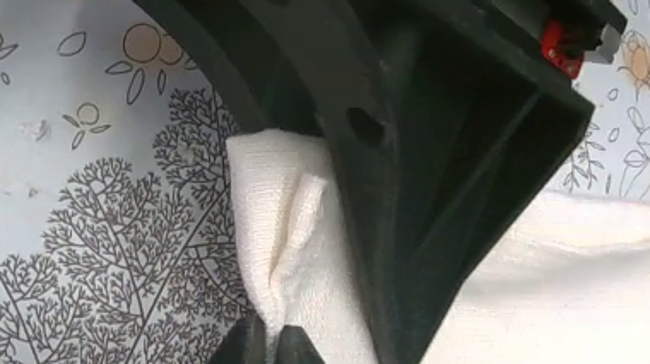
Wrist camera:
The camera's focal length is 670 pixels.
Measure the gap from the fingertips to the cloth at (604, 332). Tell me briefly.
Distance from the fingertips to the cloth at (604, 332): 14.6 centimetres.
